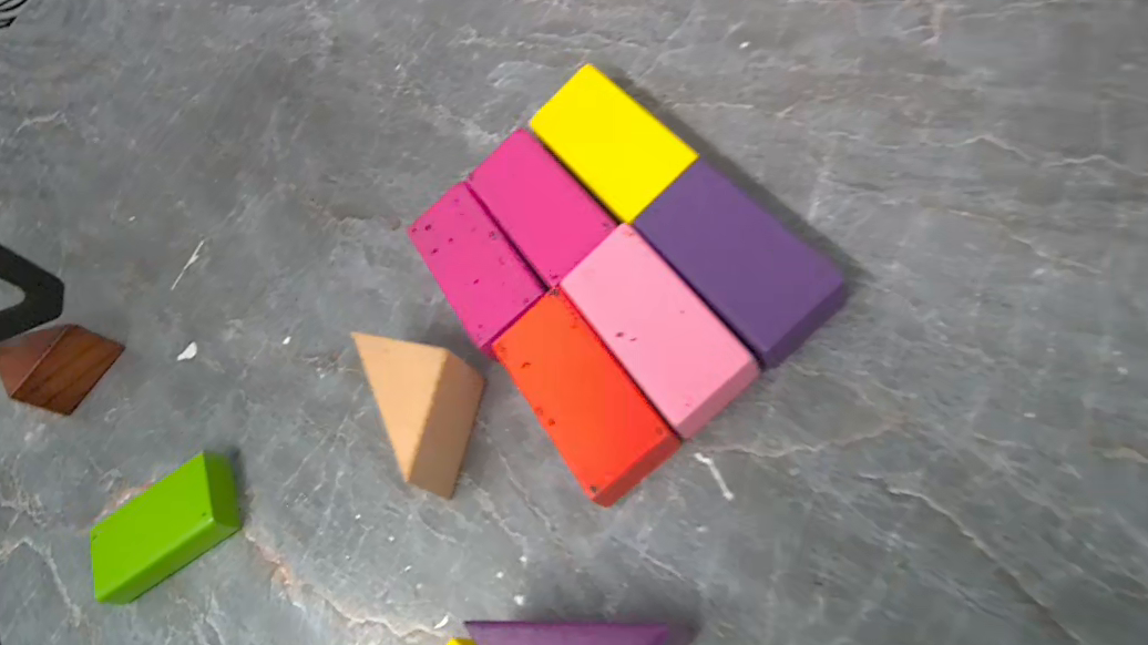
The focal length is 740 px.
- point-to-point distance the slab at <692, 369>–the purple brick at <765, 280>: 32 millimetres
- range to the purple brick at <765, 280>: 215 millimetres
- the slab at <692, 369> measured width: 29 millimetres
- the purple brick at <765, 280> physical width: 31 millimetres
